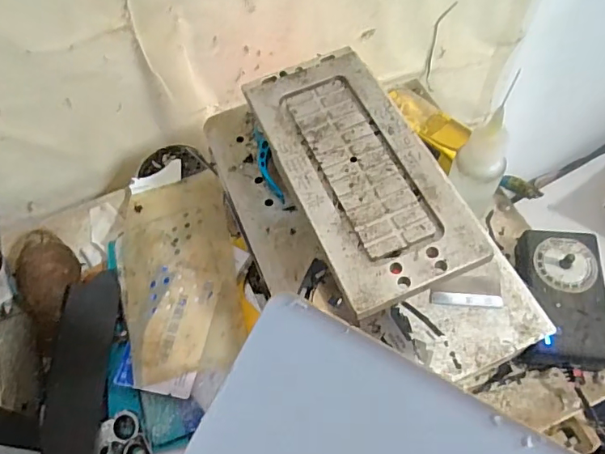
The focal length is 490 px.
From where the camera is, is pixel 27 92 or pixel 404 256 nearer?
pixel 404 256

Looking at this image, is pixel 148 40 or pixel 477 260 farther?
pixel 148 40

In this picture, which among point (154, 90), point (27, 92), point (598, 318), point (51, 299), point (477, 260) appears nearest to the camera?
point (477, 260)

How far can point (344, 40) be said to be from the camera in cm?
47.5

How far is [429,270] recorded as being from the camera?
0.23 m

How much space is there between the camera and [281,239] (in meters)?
0.31

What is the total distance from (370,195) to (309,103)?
75 mm

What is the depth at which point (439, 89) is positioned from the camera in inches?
22.37

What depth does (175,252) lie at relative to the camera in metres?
0.37

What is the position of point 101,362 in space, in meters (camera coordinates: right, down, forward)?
(-0.138, 0.093, 0.344)

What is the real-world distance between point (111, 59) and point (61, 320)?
21.1cm

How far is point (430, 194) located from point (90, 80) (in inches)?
12.28

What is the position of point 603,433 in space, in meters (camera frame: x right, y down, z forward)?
(0.523, 0.358, 0.848)

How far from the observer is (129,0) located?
1.230 feet

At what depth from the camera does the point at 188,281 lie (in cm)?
35.6

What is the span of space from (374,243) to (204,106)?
29.0cm

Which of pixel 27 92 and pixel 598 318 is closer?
pixel 598 318

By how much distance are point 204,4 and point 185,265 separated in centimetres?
21.3

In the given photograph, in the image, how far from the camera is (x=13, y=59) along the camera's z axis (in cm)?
37.7

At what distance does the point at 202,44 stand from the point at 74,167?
17.7 cm

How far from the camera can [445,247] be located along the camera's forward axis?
239mm

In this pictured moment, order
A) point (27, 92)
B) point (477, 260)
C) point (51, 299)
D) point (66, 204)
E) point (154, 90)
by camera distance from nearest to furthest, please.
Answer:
point (477, 260), point (51, 299), point (27, 92), point (154, 90), point (66, 204)

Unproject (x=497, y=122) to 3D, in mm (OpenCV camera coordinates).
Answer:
(121, -65, 302)
